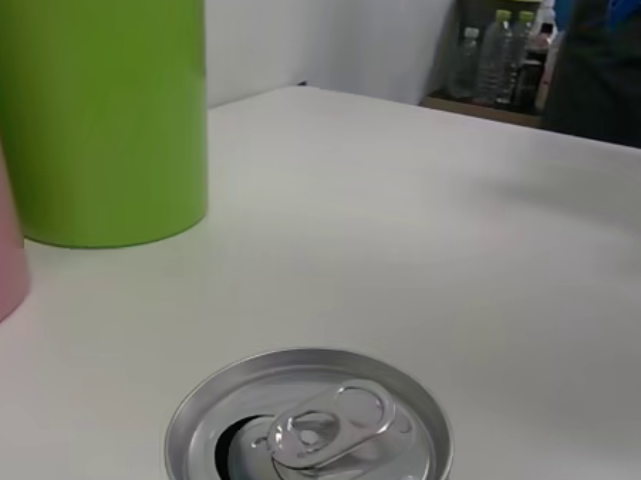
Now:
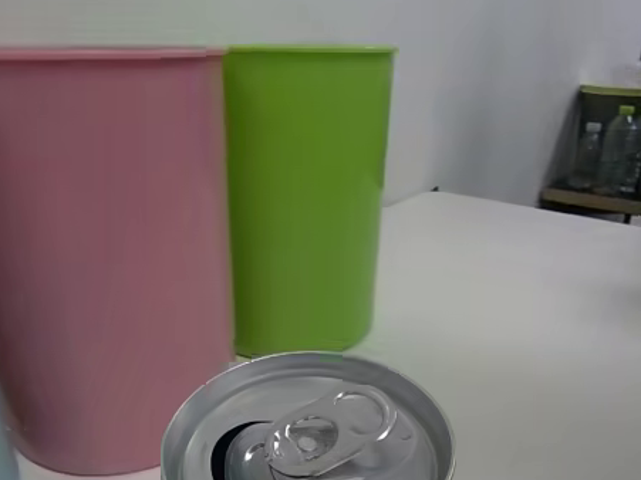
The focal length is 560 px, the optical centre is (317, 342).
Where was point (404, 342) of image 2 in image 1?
[239, 230]
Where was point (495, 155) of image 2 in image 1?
[369, 53]
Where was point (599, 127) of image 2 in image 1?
[476, 32]
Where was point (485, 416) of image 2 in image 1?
[316, 301]
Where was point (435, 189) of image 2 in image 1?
[302, 84]
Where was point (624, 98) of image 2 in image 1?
[501, 2]
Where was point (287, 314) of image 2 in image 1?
[88, 191]
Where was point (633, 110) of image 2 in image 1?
[509, 15]
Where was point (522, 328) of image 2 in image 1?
[371, 215]
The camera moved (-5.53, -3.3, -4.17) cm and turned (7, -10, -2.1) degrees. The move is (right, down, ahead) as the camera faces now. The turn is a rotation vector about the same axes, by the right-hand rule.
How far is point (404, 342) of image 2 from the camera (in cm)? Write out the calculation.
Same point in image 1: (239, 230)
Lens distortion: small
Corrected for the turn = (239, 230) rotated by (-7, 10, 2.1) degrees = (341, 300)
Disparity in x = 341 - 404 = -63 px
Pixels from centre = 341 - 317 = 24 px
Depth = (focal length × move right - pixels from centre × move ahead) / disparity = (560 × (-5.53) - 24 × (-4.17)) / (-63) = (-3096.8 - (-100.08)) / (-63) = -2996.72 / (-63) = 47.6 cm
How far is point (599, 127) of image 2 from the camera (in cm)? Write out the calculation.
Same point in image 1: (476, 32)
Lens distortion: small
Corrected for the turn = (476, 32) rotated by (-7, 10, 2.1) degrees = (586, 107)
Disparity in y = 107 - 127 = -20 px
Pixels from centre = 107 - 342 = -235 px
Depth = (focal length × move down - pixels from centre × move ahead) / disparity = (560 × (-3.3) - (-235) × (-4.17)) / (-20) = (-1848 - 979.95) / (-20) = -2827.95 / (-20) = 141.4 cm
